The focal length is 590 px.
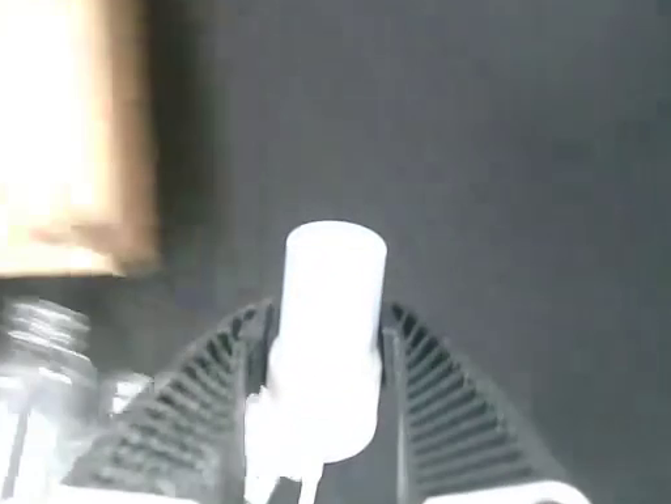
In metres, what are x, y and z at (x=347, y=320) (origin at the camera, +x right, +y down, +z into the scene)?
(0.002, 0.014, 0.119)

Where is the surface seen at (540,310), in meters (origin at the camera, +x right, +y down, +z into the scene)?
(0.091, 0.026, 0.261)

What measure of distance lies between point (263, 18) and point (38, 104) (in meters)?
0.102

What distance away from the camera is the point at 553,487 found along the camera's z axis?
0.080 metres

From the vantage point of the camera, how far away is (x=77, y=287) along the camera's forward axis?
0.263 m

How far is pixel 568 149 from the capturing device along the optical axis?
10.24 inches

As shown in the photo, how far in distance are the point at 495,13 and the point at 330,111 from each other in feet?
0.281

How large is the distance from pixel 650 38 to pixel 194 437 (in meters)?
0.263

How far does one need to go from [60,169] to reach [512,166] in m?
0.194

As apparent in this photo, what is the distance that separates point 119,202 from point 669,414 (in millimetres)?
254

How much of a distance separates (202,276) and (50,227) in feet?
0.213

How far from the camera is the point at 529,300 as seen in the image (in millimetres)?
261

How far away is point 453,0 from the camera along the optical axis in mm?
261

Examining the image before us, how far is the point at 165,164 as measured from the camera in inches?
10.35

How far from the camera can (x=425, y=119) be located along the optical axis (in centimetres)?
26.2

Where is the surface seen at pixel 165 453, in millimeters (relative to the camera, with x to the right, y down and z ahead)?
(-25, 30, 89)

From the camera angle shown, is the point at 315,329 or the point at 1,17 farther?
the point at 1,17

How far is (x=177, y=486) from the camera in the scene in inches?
3.28

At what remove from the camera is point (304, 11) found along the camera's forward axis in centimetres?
26.2

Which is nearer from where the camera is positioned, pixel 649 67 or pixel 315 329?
pixel 315 329
